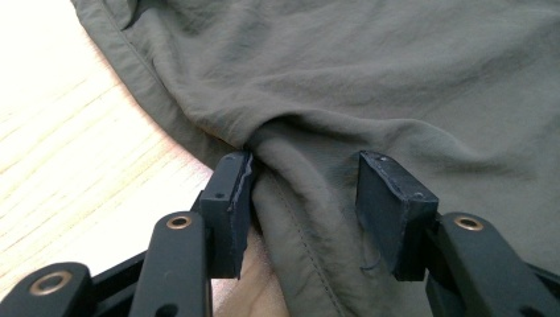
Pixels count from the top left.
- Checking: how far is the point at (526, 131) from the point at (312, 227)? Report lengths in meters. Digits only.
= 0.096
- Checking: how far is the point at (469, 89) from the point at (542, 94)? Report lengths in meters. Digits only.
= 0.033
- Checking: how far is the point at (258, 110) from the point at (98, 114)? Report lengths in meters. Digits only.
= 0.079
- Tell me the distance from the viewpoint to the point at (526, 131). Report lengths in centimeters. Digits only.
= 11.3
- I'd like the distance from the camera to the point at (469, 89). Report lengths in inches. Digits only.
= 4.9
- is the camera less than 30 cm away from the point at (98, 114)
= Yep
